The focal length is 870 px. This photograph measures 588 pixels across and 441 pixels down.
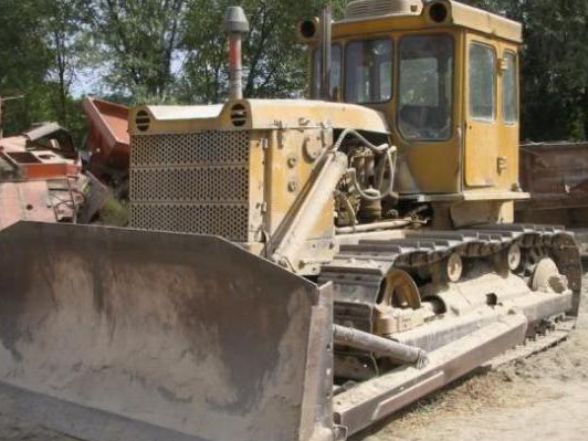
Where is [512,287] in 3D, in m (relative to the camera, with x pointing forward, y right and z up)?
(7.24, 1.83, -0.57)

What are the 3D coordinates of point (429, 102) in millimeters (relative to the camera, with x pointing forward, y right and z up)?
(6825, 1072, 936)

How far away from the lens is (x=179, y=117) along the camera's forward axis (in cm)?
565

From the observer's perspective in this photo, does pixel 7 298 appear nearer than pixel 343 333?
No

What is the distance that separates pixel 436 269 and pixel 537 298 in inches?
56.2

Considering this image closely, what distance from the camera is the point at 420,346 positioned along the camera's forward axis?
5590mm

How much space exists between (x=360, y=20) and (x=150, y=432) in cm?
377

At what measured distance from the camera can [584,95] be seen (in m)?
20.5

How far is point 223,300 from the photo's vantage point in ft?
15.0

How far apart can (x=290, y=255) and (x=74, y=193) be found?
259 inches

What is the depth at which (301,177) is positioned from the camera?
5.64m

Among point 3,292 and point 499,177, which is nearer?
point 3,292

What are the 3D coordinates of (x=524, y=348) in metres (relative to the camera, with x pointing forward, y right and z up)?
(7.14, 1.90, -1.06)

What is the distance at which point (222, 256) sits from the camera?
4.50 m

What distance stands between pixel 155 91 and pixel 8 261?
18.1 m

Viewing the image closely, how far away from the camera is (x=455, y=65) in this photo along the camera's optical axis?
6755 mm

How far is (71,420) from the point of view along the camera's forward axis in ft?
16.4

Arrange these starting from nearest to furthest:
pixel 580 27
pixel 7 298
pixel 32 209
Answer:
pixel 7 298
pixel 32 209
pixel 580 27

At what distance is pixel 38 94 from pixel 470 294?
22.5 m

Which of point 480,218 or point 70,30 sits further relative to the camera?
point 70,30

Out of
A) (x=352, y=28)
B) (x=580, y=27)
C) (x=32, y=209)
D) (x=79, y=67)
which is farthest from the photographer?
(x=79, y=67)

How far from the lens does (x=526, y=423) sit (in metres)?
5.39

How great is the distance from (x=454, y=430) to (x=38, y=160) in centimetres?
764
